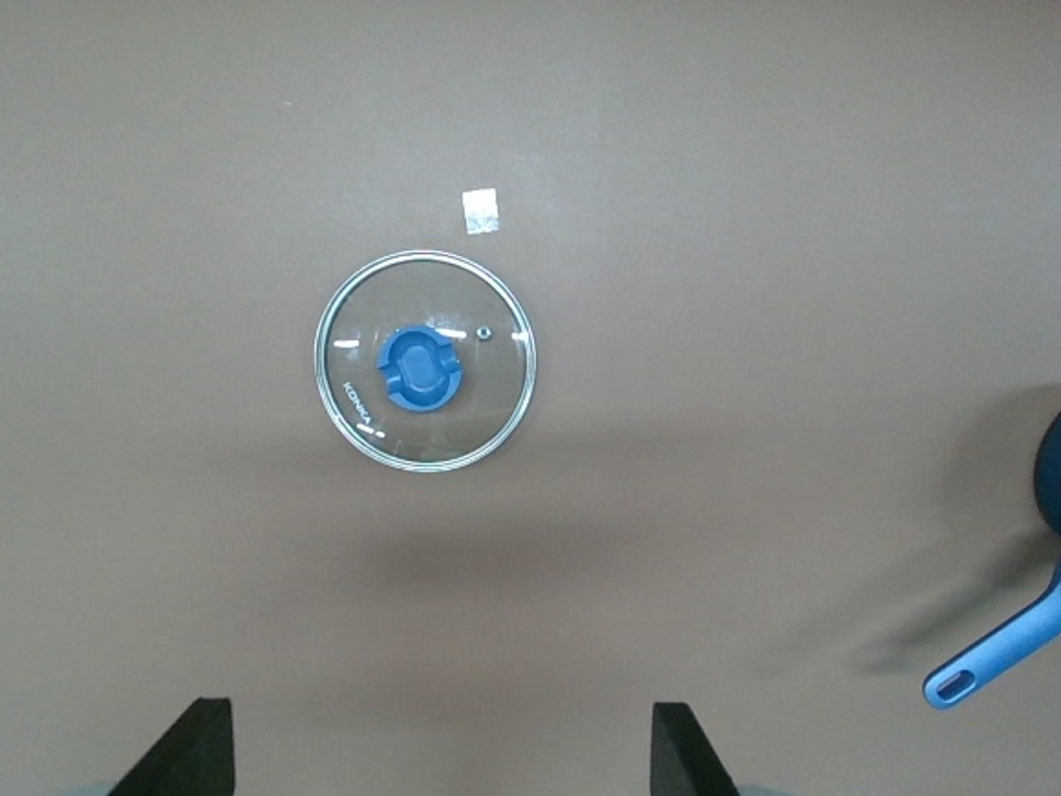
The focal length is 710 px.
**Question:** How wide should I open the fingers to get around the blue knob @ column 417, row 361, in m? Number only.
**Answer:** 0.053

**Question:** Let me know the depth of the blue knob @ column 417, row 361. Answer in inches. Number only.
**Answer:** 19.7

